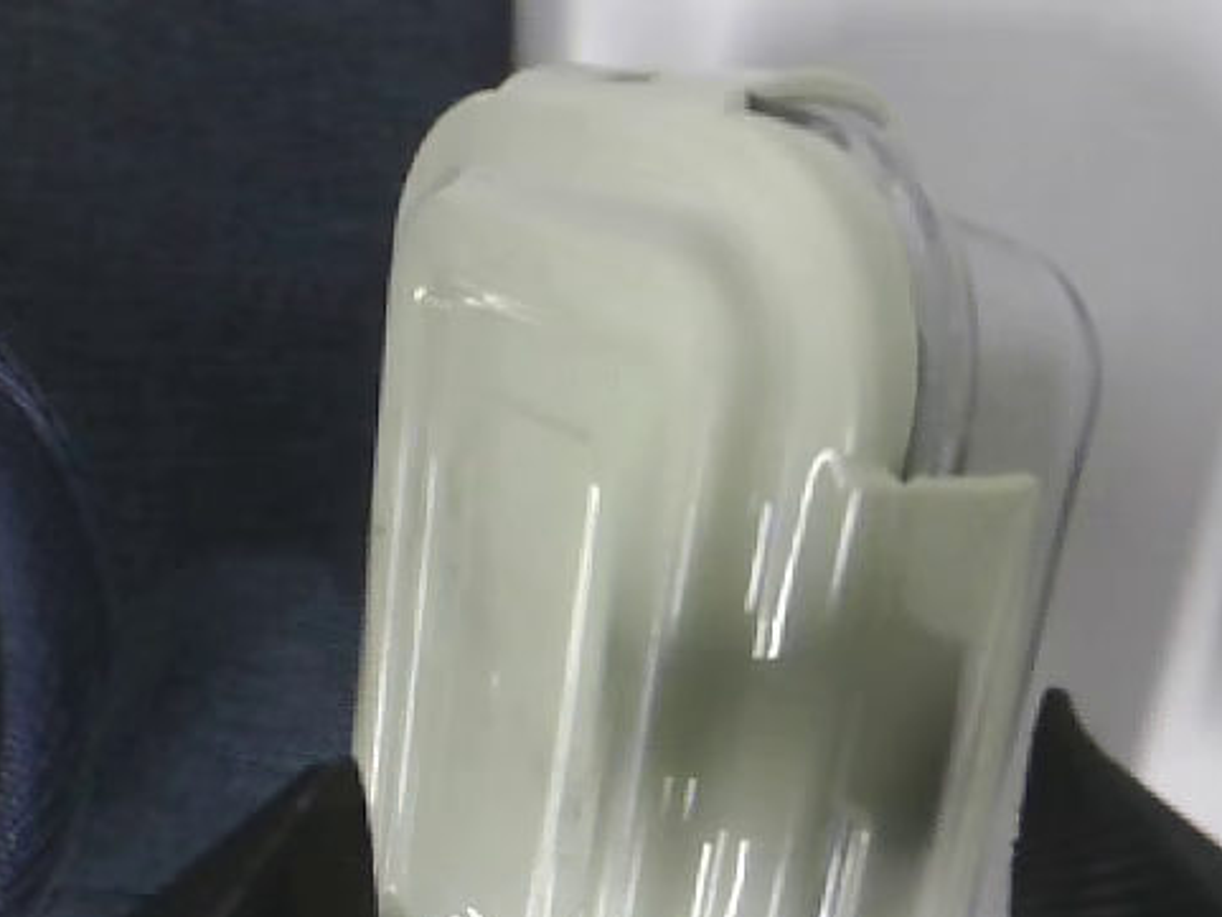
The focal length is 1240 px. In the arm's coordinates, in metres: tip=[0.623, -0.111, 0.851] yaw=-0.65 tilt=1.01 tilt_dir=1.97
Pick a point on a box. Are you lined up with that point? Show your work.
Box: at (682, 763)
Spot straight below the gripper: (738, 818)
Gap right in the picture ≈ -0.006 m
Gap up in the picture ≈ 0.005 m
Picture right, in the arm's axes = (cos(yaw), sin(yaw)) = (cos(-0.65), sin(-0.65)) = (0.796, -0.605)
Picture up, in the arm's axes = (-sin(yaw), cos(yaw)) = (0.605, 0.796)
Move = gap right × picture right + gap up × picture up = -0.006 × (0.796, -0.605) + 0.005 × (0.605, 0.796) = (-0.002, 0.008) m
New position = tip + move = (0.623, -0.111) + (-0.002, 0.008) = (0.621, -0.103) m
Length of the move = √((-0.002)² + 0.008²) = 0.008 m
Lined up (within 0.02 m)? 0.008 < 0.02, so yes
